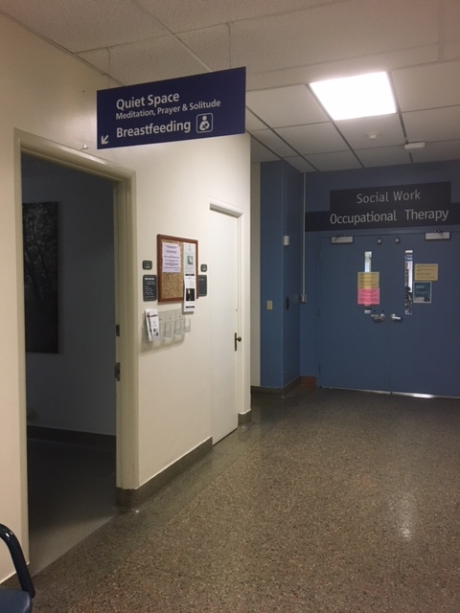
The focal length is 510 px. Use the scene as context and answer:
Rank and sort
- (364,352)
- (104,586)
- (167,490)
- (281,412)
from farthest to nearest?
(364,352) → (281,412) → (167,490) → (104,586)

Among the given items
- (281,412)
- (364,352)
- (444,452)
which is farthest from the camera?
(364,352)

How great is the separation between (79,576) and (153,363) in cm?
140

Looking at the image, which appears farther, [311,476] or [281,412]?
[281,412]

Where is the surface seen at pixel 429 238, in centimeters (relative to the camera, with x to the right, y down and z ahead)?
(250, -85, 637)

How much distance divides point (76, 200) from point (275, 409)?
3135 millimetres

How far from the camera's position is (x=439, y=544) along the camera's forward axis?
2.91 metres

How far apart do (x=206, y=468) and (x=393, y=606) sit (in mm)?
1951

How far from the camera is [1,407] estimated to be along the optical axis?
7.98ft

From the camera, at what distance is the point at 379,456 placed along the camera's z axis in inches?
169

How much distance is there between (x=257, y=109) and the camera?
167 inches

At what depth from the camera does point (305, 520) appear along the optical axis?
319 cm

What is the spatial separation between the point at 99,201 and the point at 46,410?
6.69 feet

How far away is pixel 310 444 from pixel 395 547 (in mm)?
1750

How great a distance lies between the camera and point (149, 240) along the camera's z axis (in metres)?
3.52

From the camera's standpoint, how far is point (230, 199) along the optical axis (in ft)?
15.5

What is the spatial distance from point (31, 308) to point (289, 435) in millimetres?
2743

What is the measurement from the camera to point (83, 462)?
4316mm

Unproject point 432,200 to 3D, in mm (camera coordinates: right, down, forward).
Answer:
(2526, -1320, 6336)

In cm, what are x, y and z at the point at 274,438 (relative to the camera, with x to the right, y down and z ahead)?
(42, 125, 482)

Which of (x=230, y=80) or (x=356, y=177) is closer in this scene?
(x=230, y=80)

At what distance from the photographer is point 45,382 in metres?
4.83
